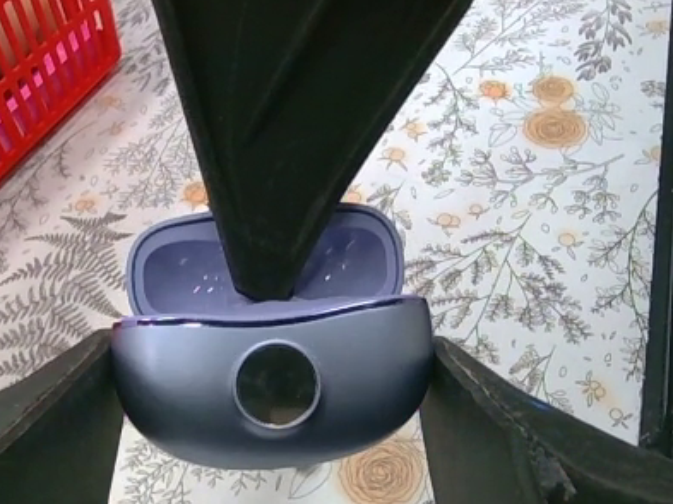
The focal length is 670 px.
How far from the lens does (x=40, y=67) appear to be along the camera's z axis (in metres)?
0.47

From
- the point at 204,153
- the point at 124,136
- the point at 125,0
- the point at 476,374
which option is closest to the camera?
the point at 476,374

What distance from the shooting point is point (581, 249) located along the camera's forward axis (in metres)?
0.39

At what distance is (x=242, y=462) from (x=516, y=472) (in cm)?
5.6

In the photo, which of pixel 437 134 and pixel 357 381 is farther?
pixel 437 134

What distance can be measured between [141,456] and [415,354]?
0.811ft

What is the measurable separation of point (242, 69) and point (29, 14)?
1.304 feet

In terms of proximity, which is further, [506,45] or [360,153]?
[506,45]

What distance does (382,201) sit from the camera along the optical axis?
43.0 cm

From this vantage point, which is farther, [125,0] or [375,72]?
[125,0]

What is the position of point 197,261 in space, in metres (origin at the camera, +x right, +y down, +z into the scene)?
(-0.031, 0.002, 0.150)

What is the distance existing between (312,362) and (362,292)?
30mm

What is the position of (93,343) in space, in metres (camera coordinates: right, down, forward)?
(-0.048, 0.018, 0.130)

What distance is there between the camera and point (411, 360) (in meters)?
0.13

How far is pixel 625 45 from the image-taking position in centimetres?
50.5

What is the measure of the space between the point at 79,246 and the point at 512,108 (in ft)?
1.01

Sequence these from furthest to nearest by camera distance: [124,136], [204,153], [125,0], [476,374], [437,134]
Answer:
[125,0] > [124,136] > [437,134] > [204,153] > [476,374]

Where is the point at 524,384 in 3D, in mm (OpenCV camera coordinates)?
(92, 66, 338)

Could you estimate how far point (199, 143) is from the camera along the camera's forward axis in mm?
138

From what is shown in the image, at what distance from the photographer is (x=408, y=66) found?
13.3 centimetres

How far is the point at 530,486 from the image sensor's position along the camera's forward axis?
0.09 metres

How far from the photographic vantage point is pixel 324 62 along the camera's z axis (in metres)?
0.13

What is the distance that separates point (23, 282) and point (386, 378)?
360mm
